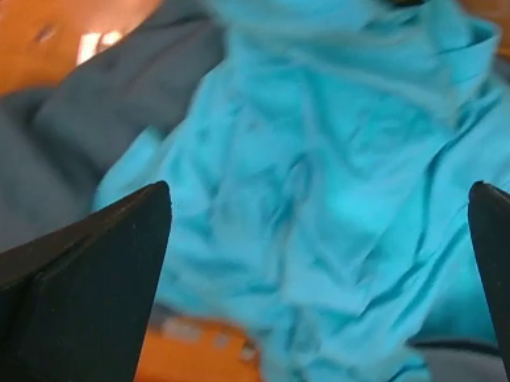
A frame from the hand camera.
**what's the forward distance to the turquoise cloth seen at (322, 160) from the fingertips along the gripper's pointing direction
Give it in cm. No need to be exact. Tell me briefly.**
About 7cm along the axis.

